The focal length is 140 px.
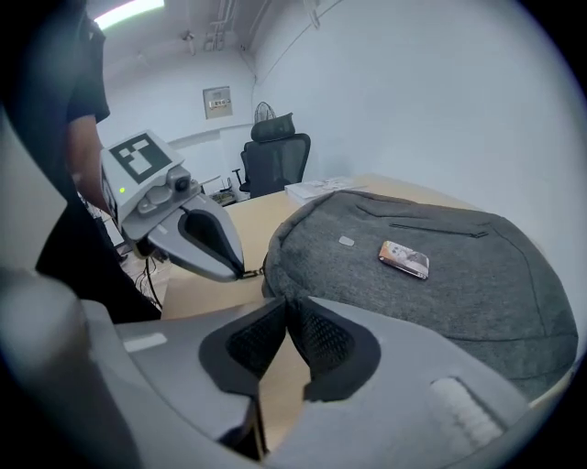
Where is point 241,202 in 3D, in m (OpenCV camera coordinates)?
(-0.194, -0.101, 0.498)

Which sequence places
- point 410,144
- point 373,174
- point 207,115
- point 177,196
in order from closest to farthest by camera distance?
1. point 177,196
2. point 410,144
3. point 373,174
4. point 207,115

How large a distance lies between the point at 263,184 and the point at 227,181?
66.46 inches

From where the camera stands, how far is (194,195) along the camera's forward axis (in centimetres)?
15.2

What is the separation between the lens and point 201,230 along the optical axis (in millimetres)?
163

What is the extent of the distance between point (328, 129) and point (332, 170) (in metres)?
0.33

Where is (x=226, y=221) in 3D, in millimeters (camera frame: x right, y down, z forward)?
(-87, -11, 168)

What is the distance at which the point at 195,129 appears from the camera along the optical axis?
1631mm

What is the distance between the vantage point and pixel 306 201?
1.275 feet

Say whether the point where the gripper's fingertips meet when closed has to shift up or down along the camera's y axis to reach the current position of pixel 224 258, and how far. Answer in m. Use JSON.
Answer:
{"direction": "up", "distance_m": 0.021}

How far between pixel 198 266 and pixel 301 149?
835mm

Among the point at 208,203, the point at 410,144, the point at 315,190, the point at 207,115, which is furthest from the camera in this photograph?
the point at 207,115

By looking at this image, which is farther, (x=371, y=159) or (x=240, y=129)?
(x=240, y=129)

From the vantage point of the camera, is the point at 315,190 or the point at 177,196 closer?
the point at 177,196

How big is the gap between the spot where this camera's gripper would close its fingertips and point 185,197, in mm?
155

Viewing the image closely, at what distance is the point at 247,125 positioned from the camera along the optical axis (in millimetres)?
1996

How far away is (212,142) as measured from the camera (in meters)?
1.87

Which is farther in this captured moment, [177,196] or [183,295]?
[183,295]

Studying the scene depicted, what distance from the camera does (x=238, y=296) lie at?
6.99 inches

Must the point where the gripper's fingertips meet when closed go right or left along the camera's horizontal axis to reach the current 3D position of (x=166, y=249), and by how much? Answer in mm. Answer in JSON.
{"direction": "left", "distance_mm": 114}

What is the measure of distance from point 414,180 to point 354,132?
488 mm

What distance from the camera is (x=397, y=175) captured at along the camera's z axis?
2.067 ft

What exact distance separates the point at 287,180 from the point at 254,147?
369 millimetres

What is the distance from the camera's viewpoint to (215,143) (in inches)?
74.96

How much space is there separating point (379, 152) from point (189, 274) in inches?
39.03

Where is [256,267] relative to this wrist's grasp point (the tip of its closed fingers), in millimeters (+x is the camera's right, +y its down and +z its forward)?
(-55, 12, 117)

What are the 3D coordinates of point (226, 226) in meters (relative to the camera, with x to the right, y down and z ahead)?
(-0.084, -0.004, 0.163)
